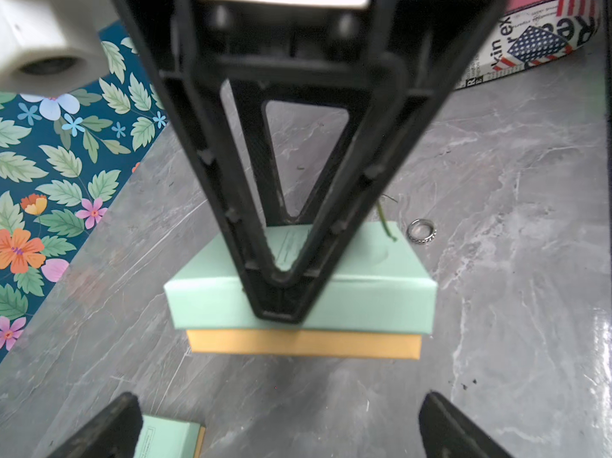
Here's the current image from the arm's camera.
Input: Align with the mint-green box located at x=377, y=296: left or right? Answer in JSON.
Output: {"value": "right"}
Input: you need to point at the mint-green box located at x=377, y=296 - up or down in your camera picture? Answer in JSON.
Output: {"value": "up"}
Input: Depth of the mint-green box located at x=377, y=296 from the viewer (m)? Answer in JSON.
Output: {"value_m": 0.080}
